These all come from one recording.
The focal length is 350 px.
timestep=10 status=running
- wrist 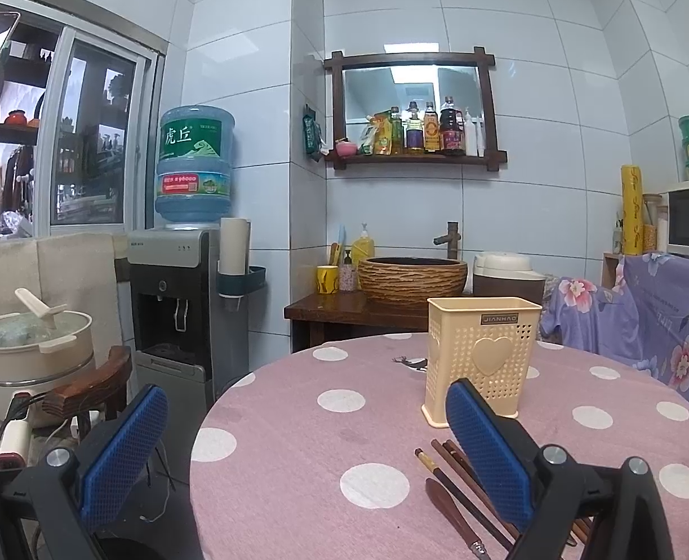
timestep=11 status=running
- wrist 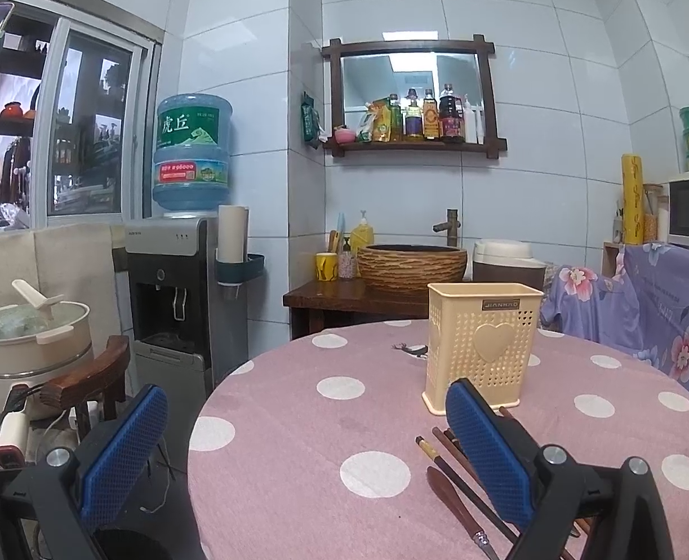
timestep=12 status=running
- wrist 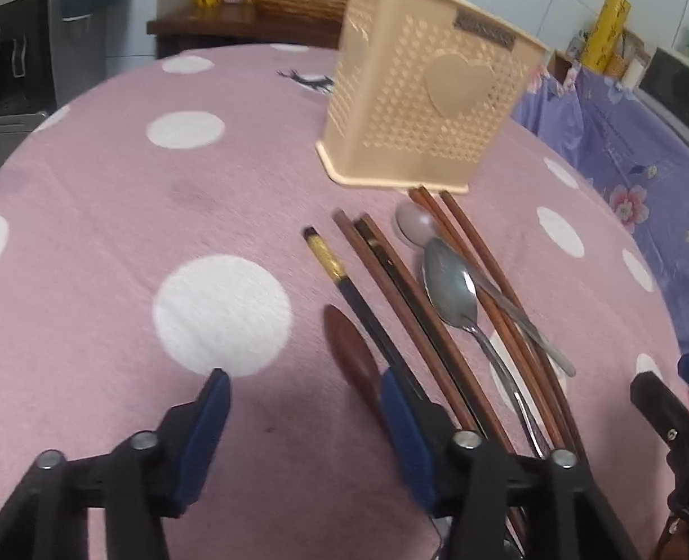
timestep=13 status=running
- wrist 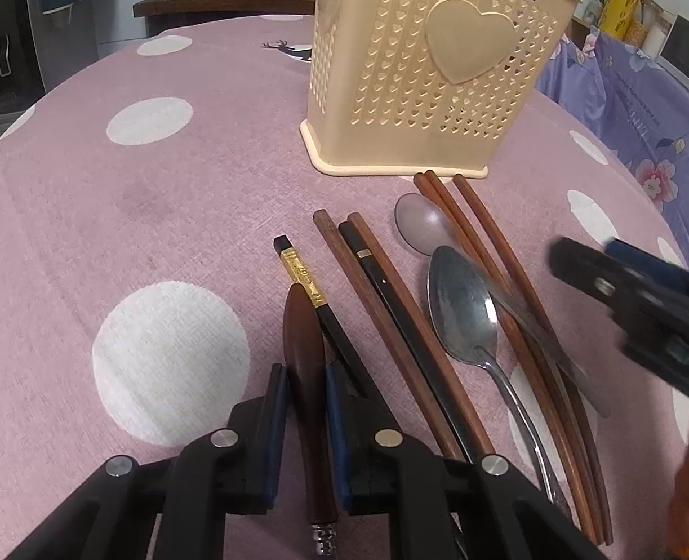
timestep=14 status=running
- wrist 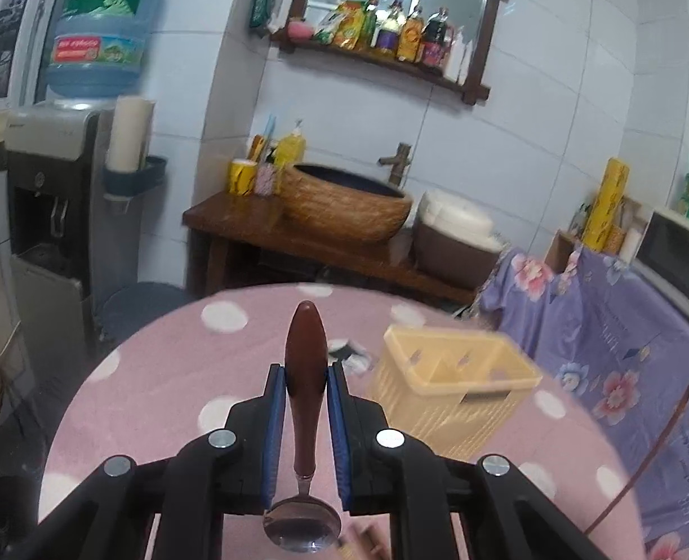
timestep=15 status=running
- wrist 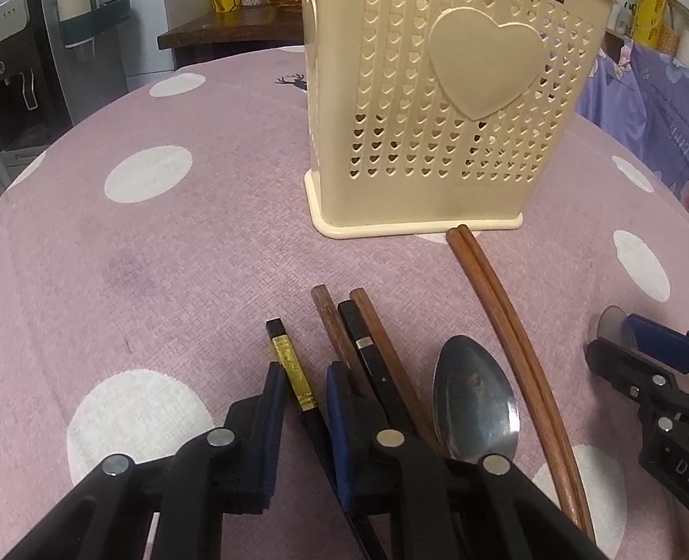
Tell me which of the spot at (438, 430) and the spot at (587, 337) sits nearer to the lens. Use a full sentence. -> Between the spot at (438, 430) and the spot at (587, 337), the one closer to the camera is the spot at (438, 430).
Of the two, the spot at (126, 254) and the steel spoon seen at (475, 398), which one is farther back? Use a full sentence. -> From the camera's viewpoint, the farther of the spot at (126, 254) and the steel spoon seen at (475, 398) is the spot at (126, 254).
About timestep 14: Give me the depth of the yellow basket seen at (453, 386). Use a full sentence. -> The distance between the lens and the yellow basket seen at (453, 386) is 9.0 inches.
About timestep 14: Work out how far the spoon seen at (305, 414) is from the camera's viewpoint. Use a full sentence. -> The spoon seen at (305, 414) lies at roughly 4.5 inches from the camera.
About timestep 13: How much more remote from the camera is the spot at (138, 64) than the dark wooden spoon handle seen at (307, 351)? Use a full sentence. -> Along the optical axis, the spot at (138, 64) is offset behind the dark wooden spoon handle seen at (307, 351) by 5.6 inches.
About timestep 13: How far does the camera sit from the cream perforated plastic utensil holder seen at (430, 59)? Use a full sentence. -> Looking through the camera, the cream perforated plastic utensil holder seen at (430, 59) is about 5.8 inches away.
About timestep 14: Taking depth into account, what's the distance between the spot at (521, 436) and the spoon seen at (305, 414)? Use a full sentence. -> The straight-line distance between the spot at (521, 436) and the spoon seen at (305, 414) is 17.5 inches.
